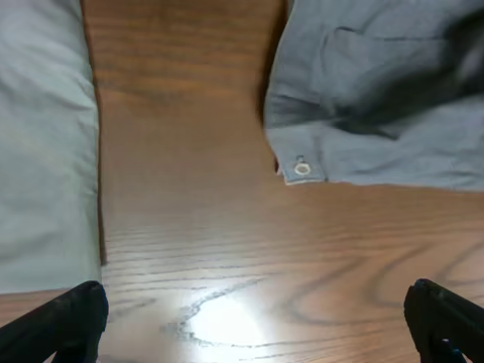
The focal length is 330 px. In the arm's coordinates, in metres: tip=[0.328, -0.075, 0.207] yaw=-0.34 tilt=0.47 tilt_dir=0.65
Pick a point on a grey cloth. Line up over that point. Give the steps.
Grey cloth: at (421, 95)
Going straight down, the gripper lands at: (192, 201)
Gap right in the picture ≈ 0.221 m
Gap up in the picture ≈ 0.106 m
Picture right, in the arm's axes = (cos(yaw), sin(yaw)) = (cos(-0.34), sin(-0.34)) = (0.943, -0.333)
Picture up, in the arm's axes = (-sin(yaw), cos(yaw)) = (0.333, 0.943)
Move = gap right × picture right + gap up × picture up = 0.221 × (0.943, -0.333) + 0.106 × (0.333, 0.943) = (0.244, 0.026) m
New position = tip + move = (0.328, -0.075) + (0.244, 0.026) = (0.572, -0.049) m
Distance to move = √(0.244² + 0.026²) = 0.245 m
Lined up before moving (within 0.02 m)? 0.245 ≥ 0.02, so no
